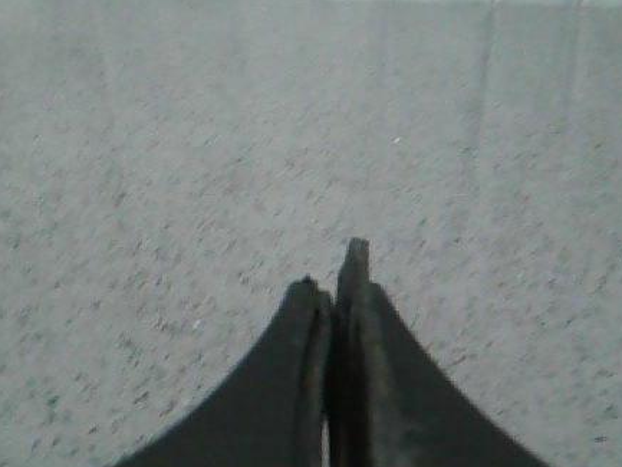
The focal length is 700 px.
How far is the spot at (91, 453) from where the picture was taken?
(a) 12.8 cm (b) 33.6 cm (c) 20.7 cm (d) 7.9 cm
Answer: c
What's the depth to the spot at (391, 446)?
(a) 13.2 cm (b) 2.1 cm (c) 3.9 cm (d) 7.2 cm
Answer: d
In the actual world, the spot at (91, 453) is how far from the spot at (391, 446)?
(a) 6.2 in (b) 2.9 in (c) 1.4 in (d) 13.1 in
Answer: a
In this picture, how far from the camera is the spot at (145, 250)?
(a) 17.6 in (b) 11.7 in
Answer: b
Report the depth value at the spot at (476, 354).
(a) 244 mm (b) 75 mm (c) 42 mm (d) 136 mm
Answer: a
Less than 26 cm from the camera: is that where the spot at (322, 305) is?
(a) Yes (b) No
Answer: a
